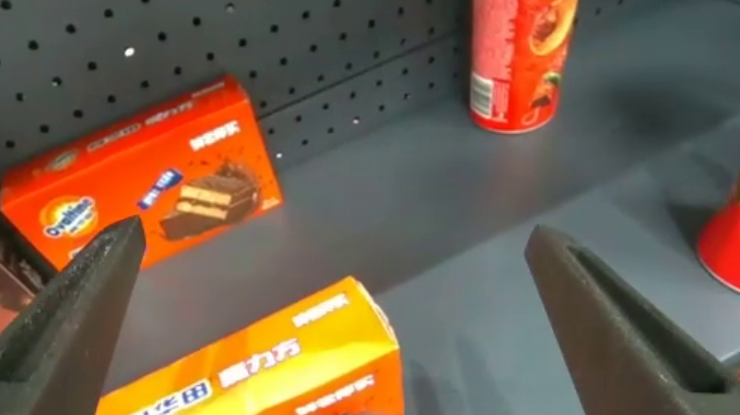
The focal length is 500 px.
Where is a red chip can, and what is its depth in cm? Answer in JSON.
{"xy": [522, 17], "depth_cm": 32.6}
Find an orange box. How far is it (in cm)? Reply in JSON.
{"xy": [173, 169], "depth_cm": 34.4}
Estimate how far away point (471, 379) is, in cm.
28.1
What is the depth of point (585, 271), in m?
0.104
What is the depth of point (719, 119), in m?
0.371
